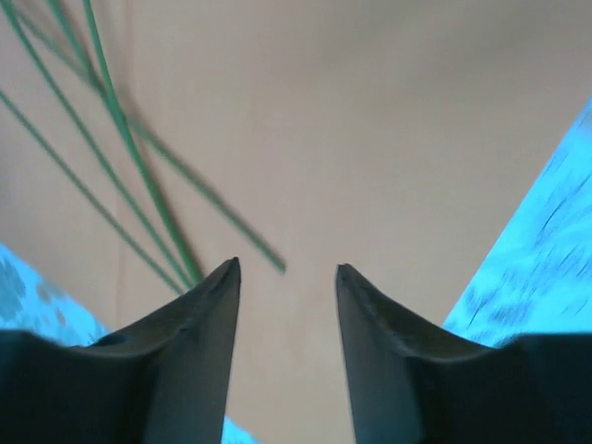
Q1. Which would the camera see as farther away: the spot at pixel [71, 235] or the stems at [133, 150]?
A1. the spot at pixel [71, 235]

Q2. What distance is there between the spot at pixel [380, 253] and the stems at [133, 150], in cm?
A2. approx. 20.9 cm

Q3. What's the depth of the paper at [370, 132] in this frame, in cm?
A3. approx. 21.8 cm

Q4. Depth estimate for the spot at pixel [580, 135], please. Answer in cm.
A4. approx. 17.3 cm

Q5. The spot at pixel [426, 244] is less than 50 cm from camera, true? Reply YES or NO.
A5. YES

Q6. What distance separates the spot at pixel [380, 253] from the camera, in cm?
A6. approx. 24.2 cm

